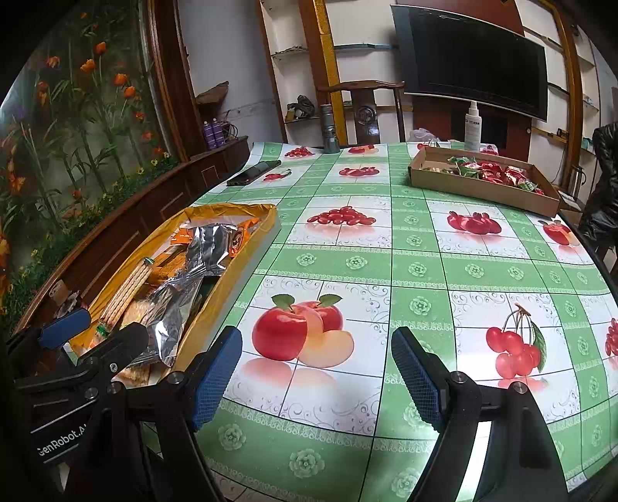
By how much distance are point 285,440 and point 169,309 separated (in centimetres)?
13.1

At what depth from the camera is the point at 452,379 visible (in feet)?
0.226

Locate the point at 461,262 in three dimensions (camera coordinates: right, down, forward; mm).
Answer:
(165, -4, 231)

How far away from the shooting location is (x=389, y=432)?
12.3cm

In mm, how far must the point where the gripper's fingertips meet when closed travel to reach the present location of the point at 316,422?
71

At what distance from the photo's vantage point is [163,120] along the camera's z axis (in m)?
1.034

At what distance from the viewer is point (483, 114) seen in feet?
3.694

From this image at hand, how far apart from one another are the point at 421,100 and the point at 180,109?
163.2cm

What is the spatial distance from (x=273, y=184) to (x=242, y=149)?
4.616ft

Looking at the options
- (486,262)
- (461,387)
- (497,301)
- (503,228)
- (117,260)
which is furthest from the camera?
(117,260)

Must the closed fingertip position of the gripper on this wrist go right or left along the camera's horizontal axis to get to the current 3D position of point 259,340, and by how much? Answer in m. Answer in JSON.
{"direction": "left", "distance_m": 0.049}

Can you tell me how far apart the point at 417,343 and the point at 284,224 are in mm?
278

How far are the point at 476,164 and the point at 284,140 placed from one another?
1.363m

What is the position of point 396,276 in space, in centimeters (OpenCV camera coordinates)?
(8.3, 1.1, 23.2)

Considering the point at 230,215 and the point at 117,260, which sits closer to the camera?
the point at 230,215

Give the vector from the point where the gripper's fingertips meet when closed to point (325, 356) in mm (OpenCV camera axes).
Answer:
(7, 35, 48)

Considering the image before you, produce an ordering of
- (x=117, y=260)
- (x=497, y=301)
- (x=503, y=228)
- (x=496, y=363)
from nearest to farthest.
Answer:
(x=496, y=363) < (x=497, y=301) < (x=503, y=228) < (x=117, y=260)

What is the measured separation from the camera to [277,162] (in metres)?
0.614

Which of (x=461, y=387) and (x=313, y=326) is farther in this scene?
(x=313, y=326)

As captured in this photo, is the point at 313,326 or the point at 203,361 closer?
the point at 203,361

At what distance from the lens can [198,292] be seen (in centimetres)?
20.1

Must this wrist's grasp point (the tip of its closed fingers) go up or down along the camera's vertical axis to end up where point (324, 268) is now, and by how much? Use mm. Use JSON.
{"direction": "up", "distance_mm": 34}

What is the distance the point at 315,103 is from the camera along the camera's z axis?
4.512 ft

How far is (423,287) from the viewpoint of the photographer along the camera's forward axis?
0.705 ft

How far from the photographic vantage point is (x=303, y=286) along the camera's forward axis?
0.241 meters

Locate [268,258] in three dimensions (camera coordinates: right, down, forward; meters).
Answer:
(-0.057, -0.009, 0.287)

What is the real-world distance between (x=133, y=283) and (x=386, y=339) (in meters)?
0.261
